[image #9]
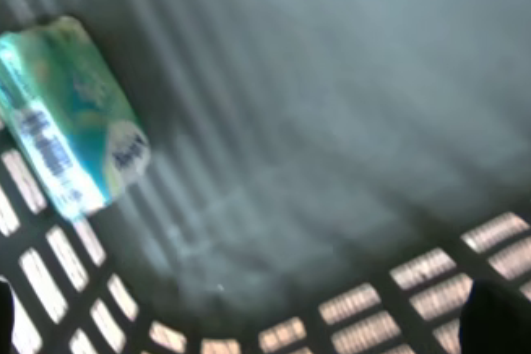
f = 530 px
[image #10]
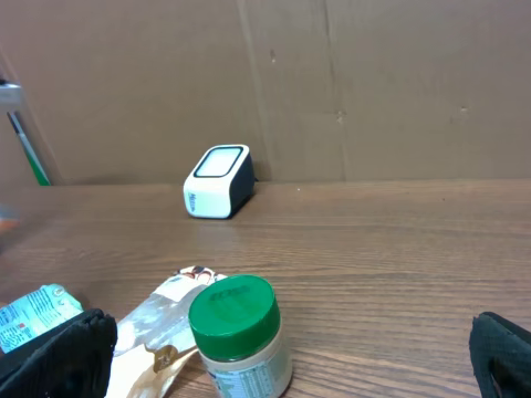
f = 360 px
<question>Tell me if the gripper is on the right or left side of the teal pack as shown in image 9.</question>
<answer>Right.</answer>
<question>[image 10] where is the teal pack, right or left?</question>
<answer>Left.</answer>
